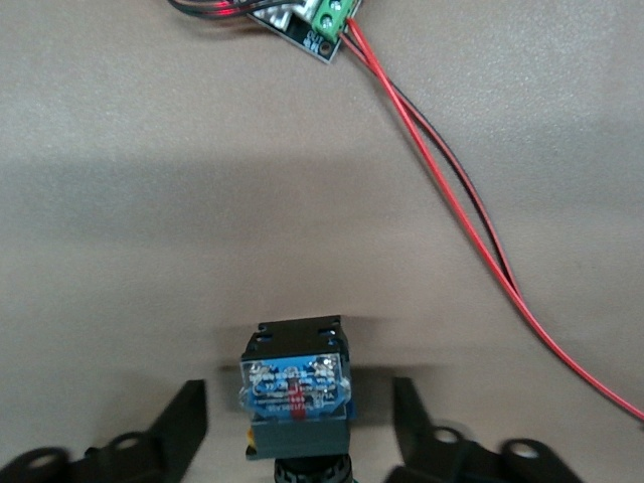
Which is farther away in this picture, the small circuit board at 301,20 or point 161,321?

point 161,321

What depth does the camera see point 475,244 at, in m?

0.140

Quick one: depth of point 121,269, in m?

0.146

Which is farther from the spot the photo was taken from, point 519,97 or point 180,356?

point 180,356

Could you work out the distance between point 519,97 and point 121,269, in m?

0.153

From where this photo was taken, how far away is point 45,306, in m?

0.151

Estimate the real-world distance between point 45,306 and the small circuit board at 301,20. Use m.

0.141

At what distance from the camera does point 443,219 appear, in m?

0.138

